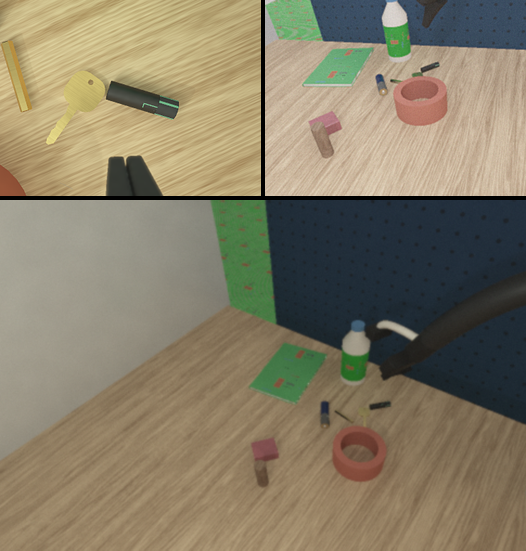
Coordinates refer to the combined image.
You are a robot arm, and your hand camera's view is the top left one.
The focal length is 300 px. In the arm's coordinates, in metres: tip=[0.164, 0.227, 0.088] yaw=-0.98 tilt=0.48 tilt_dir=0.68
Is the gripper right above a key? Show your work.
Key: pixel (78, 99)
Going straight down, the gripper lands at: (108, 123)
Gap right in the picture ≈ -0.021 m
Gap up in the picture ≈ 0.019 m
Picture right, in the arm's axes = (cos(yaw), sin(yaw)) = (cos(-0.98), sin(-0.98)) = (0.557, -0.830)
Picture up, in the arm's axes = (-sin(yaw), cos(yaw)) = (0.830, 0.557)
Move = gap right · picture right + gap up · picture up = -0.021 · (0.557, -0.830) + 0.019 · (0.830, 0.557) = (0.004, 0.028) m
New position = tip + move = (0.164, 0.227) + (0.004, 0.028) = (0.168, 0.255) m
Length of the move = √(0.004² + 0.028²) = 0.028 m
Lined up (within 0.02 m)? 0.028 ≥ 0.02, so no
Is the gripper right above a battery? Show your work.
Battery: pixel (142, 100)
Going straight down, the gripper lands at: (108, 123)
Gap right in the picture ≈ 0.023 m
Gap up in the picture ≈ 0.017 m
Picture right, in the arm's axes = (cos(yaw), sin(yaw)) = (cos(-0.98), sin(-0.98)) = (0.557, -0.830)
Picture up, in the arm's axes = (-sin(yaw), cos(yaw)) = (0.830, 0.557)
Move = gap right · picture right + gap up · picture up = 0.023 · (0.557, -0.830) + 0.017 · (0.830, 0.557) = (0.027, -0.010) m
New position = tip + move = (0.164, 0.227) + (0.027, -0.010) = (0.191, 0.217) m
Length of the move = √(0.027² + (-0.010)²) = 0.029 m
Lined up (within 0.02 m)? 0.029 ≥ 0.02, so no
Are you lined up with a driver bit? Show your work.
Driver bit: pixel (16, 76)
Going straight down, the gripper lands at: (108, 123)
Gap right in the picture ≈ -0.065 m
Gap up in the picture ≈ 0.038 m
Picture right, in the arm's axes = (cos(yaw), sin(yaw)) = (cos(-0.98), sin(-0.98)) = (0.557, -0.830)
Picture up, in the arm's axes = (-sin(yaw), cos(yaw)) = (0.830, 0.557)
Move = gap right · picture right + gap up · picture up = -0.065 · (0.557, -0.830) + 0.038 · (0.830, 0.557) = (-0.005, 0.075) m
New position = tip + move = (0.164, 0.227) + (-0.005, 0.075) = (0.159, 0.302) m
Length of the move = √((-0.005)² + 0.075²) = 0.075 m
Lined up (within 0.02 m)? 0.075 ≥ 0.02, so no
